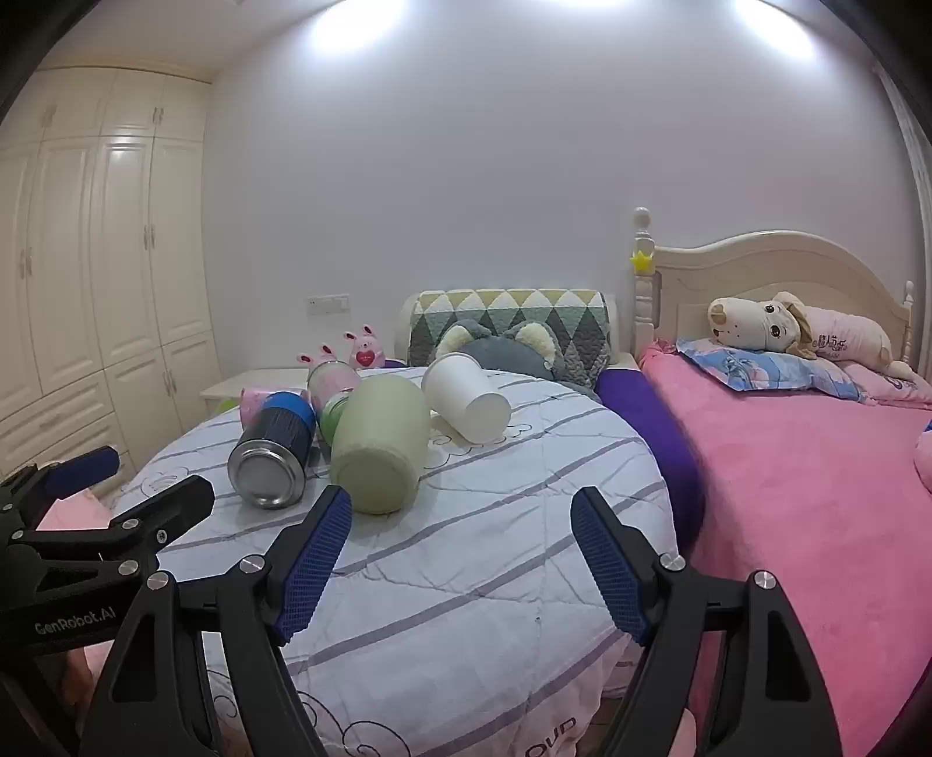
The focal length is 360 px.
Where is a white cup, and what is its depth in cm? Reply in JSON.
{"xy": [458, 387], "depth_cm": 34.1}
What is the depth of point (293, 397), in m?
0.327
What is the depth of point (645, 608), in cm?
6.3
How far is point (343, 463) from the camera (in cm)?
22.8
